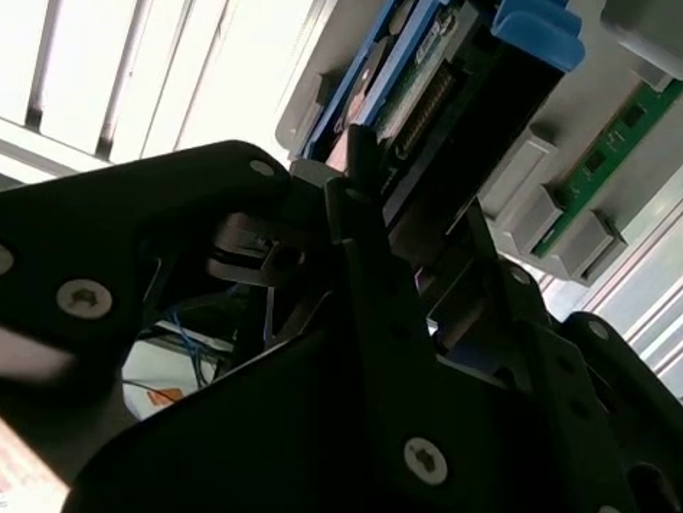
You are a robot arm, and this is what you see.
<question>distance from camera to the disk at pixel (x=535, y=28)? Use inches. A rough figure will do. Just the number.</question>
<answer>4</answer>
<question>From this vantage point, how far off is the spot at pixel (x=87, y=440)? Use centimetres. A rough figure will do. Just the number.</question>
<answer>7</answer>
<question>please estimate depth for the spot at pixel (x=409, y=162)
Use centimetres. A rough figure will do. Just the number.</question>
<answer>13</answer>
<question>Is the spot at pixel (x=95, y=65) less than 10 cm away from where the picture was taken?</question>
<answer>No.</answer>
